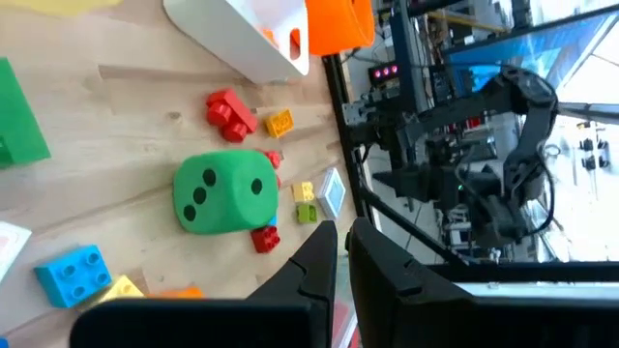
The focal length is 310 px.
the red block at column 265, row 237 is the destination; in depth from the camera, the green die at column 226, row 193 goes farther
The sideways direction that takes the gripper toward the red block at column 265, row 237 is left.
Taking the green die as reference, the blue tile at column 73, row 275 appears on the left side in the photo.
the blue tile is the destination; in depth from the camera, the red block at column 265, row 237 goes closer
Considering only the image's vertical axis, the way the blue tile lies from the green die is down.
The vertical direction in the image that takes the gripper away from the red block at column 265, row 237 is up.
